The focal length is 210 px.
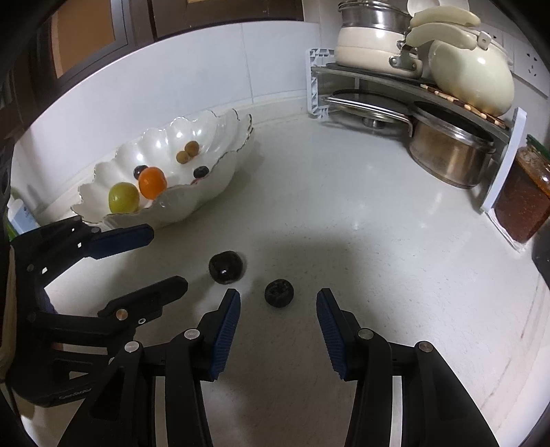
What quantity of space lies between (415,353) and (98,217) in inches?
13.36

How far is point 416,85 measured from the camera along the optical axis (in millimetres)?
207

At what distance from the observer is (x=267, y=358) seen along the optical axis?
0.434ft

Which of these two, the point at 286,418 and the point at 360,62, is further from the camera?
the point at 360,62

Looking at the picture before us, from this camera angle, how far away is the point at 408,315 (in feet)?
0.454

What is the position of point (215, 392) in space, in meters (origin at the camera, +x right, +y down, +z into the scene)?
(-0.044, 0.110, 0.115)

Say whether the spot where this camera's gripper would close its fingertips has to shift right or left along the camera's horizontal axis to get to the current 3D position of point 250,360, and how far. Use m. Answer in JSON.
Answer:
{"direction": "left", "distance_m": 0.021}

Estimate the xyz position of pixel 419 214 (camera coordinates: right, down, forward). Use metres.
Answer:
(0.167, -0.026, 0.209)

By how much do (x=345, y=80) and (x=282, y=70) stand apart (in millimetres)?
155

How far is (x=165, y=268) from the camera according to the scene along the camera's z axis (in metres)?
0.191

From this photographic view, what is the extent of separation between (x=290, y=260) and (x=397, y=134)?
1.264 feet

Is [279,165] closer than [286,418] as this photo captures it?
No

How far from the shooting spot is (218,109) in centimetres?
37.9

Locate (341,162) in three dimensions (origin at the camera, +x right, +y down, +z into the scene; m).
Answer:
(0.094, -0.109, 0.289)

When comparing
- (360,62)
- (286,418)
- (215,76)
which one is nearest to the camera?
(286,418)

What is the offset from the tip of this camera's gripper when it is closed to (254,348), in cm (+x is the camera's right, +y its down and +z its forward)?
(-1.8, 4.4, 0.8)

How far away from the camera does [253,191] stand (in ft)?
0.842

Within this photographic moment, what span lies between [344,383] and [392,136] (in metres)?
0.435

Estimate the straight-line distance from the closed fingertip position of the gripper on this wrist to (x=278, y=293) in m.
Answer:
0.024

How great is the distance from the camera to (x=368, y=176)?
26.3 cm

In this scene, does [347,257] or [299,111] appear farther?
[299,111]

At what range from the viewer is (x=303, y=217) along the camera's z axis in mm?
220

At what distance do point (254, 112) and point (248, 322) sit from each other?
16.64 inches

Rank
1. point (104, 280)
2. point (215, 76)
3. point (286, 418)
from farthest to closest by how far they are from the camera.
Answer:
1. point (215, 76)
2. point (104, 280)
3. point (286, 418)

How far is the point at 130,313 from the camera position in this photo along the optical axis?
0.087m

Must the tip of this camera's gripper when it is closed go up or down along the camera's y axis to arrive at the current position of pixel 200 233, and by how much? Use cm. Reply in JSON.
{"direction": "up", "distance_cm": 4.0}

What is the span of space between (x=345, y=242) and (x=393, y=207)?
85 mm
